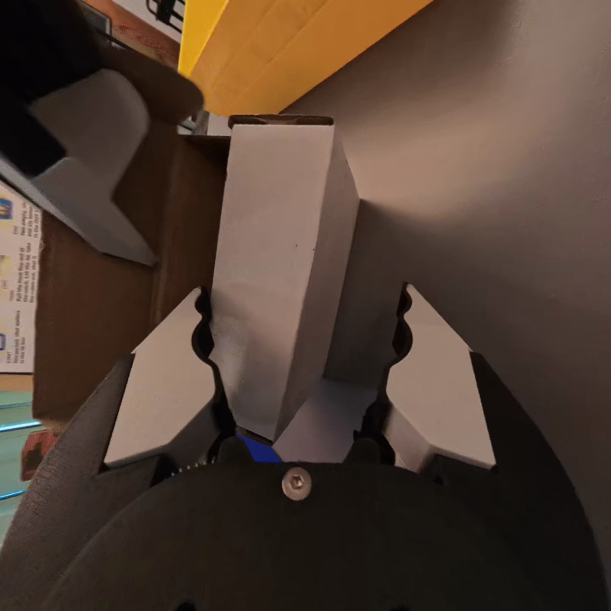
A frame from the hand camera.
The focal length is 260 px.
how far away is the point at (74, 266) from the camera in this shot 11.5 centimetres
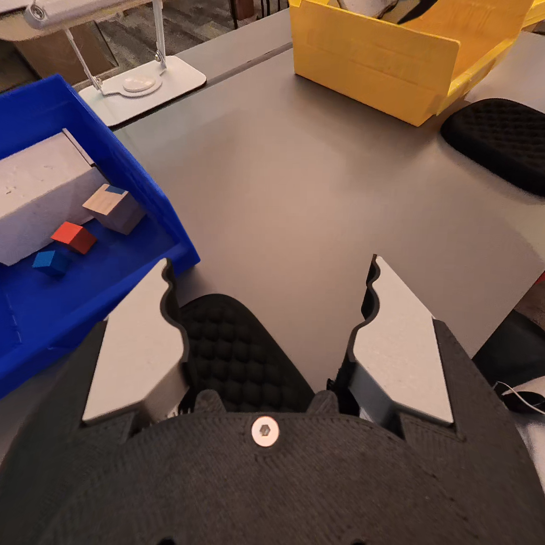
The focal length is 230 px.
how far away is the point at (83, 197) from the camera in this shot 28.0 centimetres
